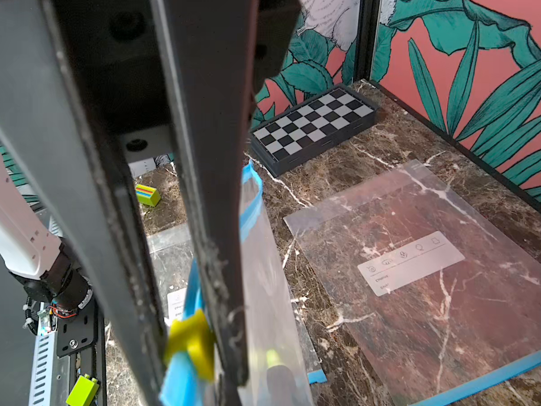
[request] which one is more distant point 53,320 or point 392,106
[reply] Point 392,106 is more distant.
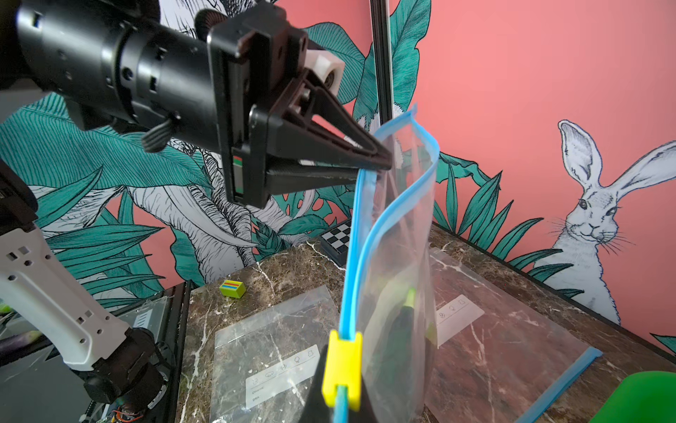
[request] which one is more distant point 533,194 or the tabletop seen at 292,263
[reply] The tabletop seen at 292,263 is more distant.
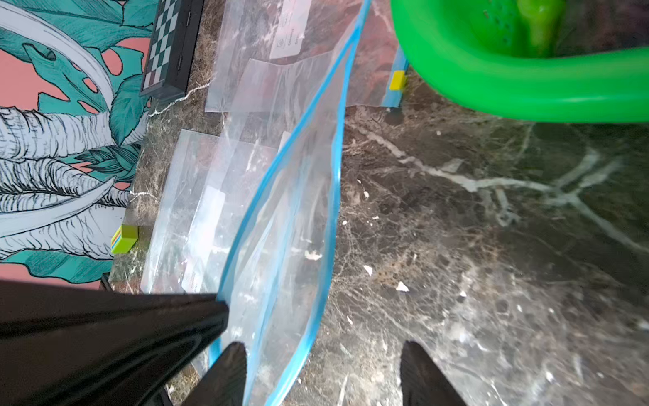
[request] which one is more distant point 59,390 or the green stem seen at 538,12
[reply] The green stem seen at 538,12 is more distant.
